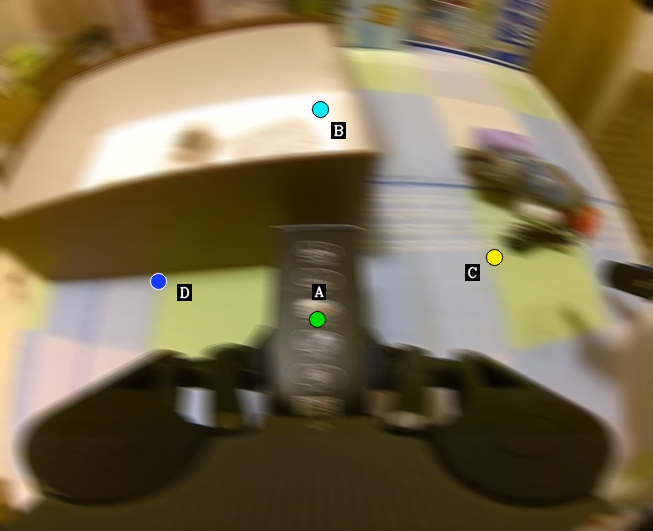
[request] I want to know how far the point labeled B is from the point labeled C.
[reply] The straight-line distance between the point labeled B and the point labeled C is 25.7 centimetres.
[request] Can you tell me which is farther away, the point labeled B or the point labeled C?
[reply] Of the two, the point labeled B and the point labeled C, the farther is the point labeled B.
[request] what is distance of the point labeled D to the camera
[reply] From the viewpoint of this photo, the point labeled D is 23.8 centimetres away.
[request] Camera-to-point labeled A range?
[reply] The point labeled A lies at roughly 13.1 centimetres from the camera.
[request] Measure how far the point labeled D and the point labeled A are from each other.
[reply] The Euclidean distance from the point labeled D to the point labeled A measures 17.6 centimetres.
